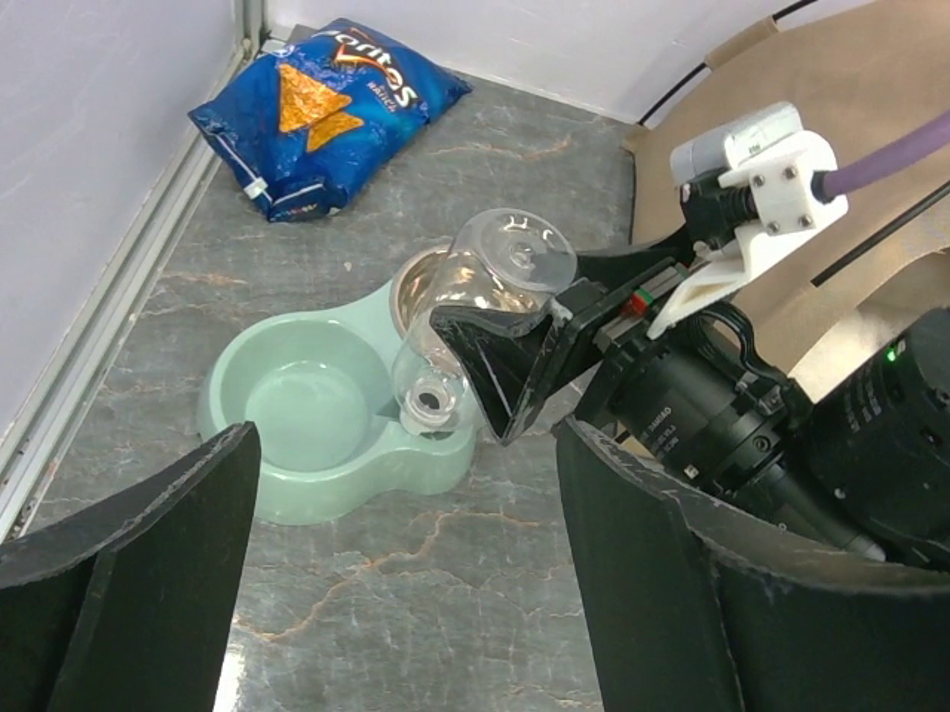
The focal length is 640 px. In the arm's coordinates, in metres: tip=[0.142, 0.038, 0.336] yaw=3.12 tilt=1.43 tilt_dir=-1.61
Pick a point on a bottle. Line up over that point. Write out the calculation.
Bottle: pixel (509, 263)
Going straight down, the gripper lands at: (322, 639)
Gap right in the picture ≈ 0.068 m
Gap up in the picture ≈ 0.145 m
Picture right, in the arm's axes = (cos(yaw), sin(yaw)) = (cos(3.12), sin(3.12)) = (-1.000, 0.022)
Picture up, in the arm's axes = (-sin(yaw), cos(yaw)) = (-0.022, -1.000)
Move = gap right · picture right + gap up · picture up = 0.068 · (-1.000, 0.022) + 0.145 · (-0.022, -1.000) = (-0.071, -0.144) m
New position = tip + move = (0.142, 0.038) + (-0.071, -0.144) = (0.071, -0.106) m
Distance to move = √((-0.071)² + (-0.144)²) = 0.161 m
Lined up before the move (within 0.02 m)? 0.161 ≥ 0.02, so no
